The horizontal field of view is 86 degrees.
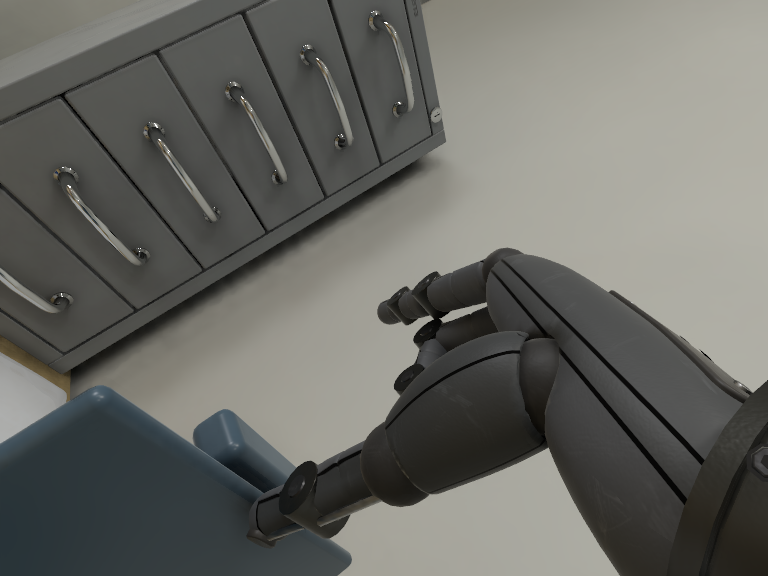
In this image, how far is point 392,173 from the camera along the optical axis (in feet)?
2.040

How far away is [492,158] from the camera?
0.633 m

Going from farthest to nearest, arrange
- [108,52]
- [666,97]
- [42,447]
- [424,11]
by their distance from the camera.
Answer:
1. [424,11]
2. [666,97]
3. [108,52]
4. [42,447]

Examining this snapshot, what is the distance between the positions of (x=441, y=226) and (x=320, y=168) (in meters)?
0.181

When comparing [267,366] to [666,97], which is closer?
[267,366]

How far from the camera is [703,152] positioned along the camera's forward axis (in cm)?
51.1

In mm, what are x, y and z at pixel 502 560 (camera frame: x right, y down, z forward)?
(83, 190, 287)

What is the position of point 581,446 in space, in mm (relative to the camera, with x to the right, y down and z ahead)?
(30, 24, 63)

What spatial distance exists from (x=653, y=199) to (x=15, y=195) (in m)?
0.680

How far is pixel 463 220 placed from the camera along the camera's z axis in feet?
1.808

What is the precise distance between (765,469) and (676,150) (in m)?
0.624

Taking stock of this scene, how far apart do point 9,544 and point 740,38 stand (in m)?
0.991

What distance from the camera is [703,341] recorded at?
35.2 centimetres

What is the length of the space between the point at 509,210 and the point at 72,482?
52.8 centimetres

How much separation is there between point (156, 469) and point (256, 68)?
469mm

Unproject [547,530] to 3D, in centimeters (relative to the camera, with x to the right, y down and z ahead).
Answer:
(11.6, 17.2, 29.2)

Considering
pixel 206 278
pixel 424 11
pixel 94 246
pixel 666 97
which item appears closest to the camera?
pixel 94 246

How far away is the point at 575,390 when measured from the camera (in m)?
0.067

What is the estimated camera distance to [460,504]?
12.54 inches

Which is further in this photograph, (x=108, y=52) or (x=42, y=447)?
(x=108, y=52)

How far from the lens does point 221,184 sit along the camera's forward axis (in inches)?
19.68

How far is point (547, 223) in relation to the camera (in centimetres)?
50.2
